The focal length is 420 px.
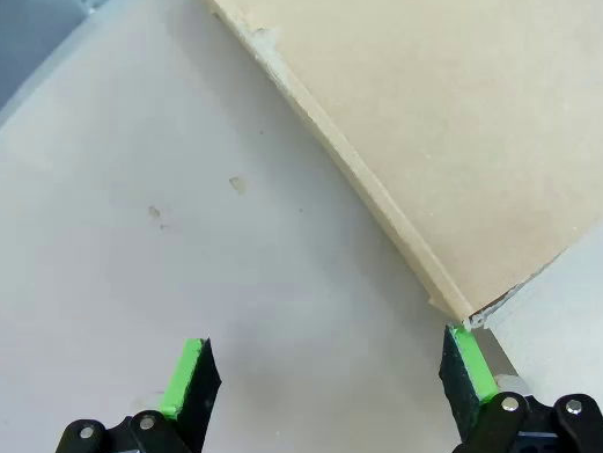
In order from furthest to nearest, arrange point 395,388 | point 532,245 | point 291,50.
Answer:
point 395,388
point 291,50
point 532,245

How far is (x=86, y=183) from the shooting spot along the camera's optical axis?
0.281 m

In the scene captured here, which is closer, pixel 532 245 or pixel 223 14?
pixel 532 245

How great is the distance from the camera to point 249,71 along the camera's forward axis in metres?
0.266

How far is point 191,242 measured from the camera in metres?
0.260

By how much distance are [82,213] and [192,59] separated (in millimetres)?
137

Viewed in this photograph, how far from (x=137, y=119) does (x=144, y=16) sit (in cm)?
9.1

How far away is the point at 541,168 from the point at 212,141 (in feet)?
0.657

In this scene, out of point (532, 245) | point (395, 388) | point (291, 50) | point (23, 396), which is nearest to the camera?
point (532, 245)

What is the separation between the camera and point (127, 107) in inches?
11.05

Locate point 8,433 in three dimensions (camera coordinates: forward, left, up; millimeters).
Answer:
(277, 259, -187)

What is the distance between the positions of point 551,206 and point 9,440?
0.425 metres

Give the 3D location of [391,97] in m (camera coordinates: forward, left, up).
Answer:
(0.137, -0.031, 0.044)

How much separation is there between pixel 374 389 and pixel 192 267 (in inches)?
5.28

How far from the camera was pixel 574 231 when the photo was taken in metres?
0.120

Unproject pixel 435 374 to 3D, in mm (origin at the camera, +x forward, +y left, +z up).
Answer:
(227, -78, -86)

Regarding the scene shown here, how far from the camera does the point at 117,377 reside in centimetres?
26.1

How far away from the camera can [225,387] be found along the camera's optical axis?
9.75 inches

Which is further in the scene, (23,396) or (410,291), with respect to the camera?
(23,396)

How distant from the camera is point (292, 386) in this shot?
24.0 centimetres

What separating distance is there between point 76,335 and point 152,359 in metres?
0.066

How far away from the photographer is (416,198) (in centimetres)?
13.3

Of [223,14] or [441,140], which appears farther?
[223,14]
